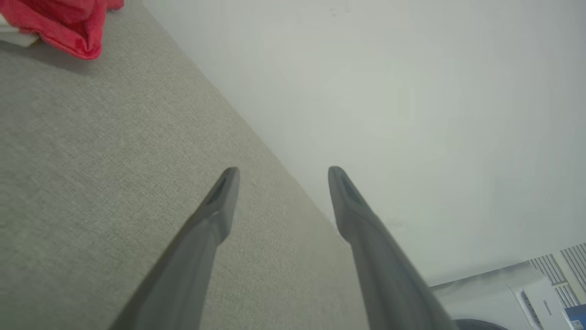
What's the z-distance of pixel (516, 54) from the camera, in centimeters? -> 51.5
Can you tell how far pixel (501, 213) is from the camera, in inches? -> 31.0
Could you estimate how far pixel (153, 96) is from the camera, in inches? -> 10.1
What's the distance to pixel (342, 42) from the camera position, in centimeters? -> 52.5
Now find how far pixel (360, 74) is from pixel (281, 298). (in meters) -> 0.514
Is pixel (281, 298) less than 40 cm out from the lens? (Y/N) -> Y.
